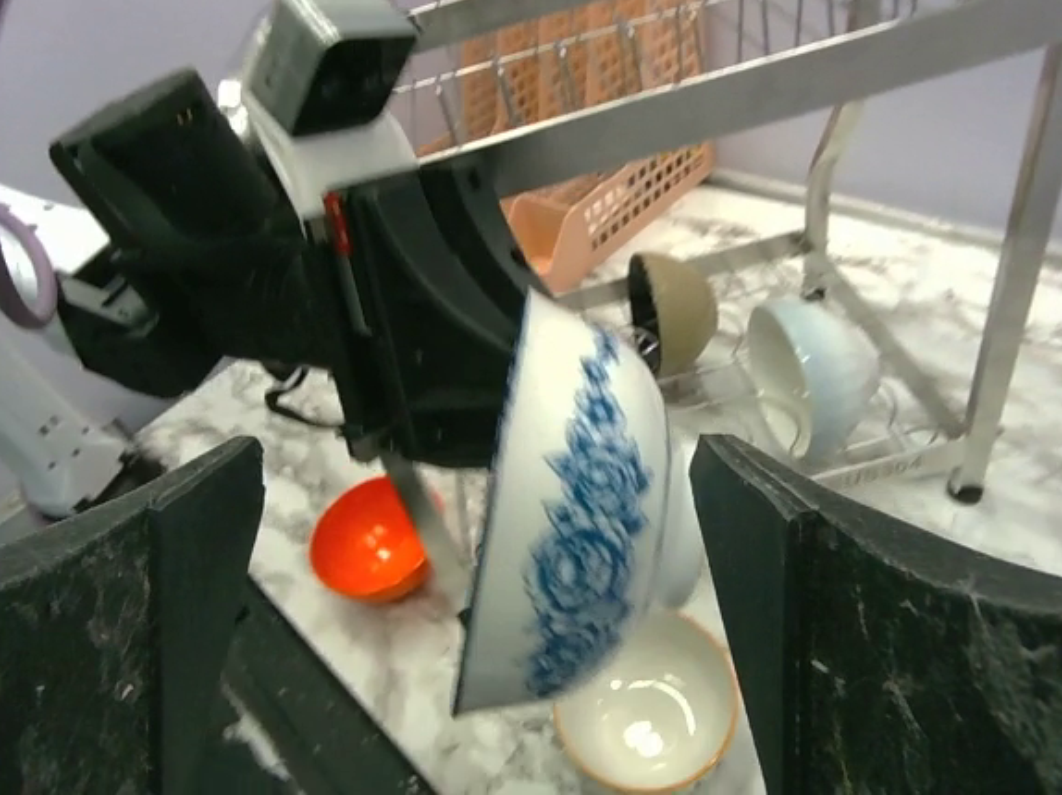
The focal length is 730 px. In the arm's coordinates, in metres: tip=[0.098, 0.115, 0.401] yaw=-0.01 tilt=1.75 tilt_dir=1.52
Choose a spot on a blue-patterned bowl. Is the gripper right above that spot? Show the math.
Blue-patterned bowl: at (565, 583)
Spot straight below the gripper: (489, 467)
Gap right in the picture ≈ 0.011 m
Gap up in the picture ≈ -0.014 m
Picture right, in the arm's axes = (cos(yaw), sin(yaw)) = (cos(-0.01), sin(-0.01)) = (1.000, -0.010)
Picture up, in the arm's axes = (-sin(yaw), cos(yaw)) = (0.010, 1.000)
Move = gap right * picture right + gap up * picture up = 0.011 * (1.000, -0.010) + (-0.014) * (0.010, 1.000) = (0.011, -0.014) m
New position = tip + move = (0.098, 0.115) + (0.011, -0.014) = (0.109, 0.101) m
Length of the move = sqrt(0.011^2 + (-0.014)^2) = 0.018 m
Lined up (within 0.02 m)? 0.018 < 0.02, so yes
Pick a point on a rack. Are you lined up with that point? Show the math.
Rack: at (913, 17)
Spot straight below the gripper: (489, 467)
Gap right in the picture ≈ 0.182 m
Gap up in the picture ≈ 0.223 m
Picture right, in the arm's axes = (cos(yaw), sin(yaw)) = (cos(-0.01), sin(-0.01)) = (1.000, -0.010)
Picture up, in the arm's axes = (-sin(yaw), cos(yaw)) = (0.010, 1.000)
Move = gap right * picture right + gap up * picture up = 0.182 * (1.000, -0.010) + 0.223 * (0.010, 1.000) = (0.184, 0.221) m
New position = tip + move = (0.098, 0.115) + (0.184, 0.221) = (0.282, 0.336) m
Length of the move = sqrt(0.184^2 + 0.221^2) = 0.288 m
Lined up (within 0.02 m)? 0.288 >= 0.02, so no
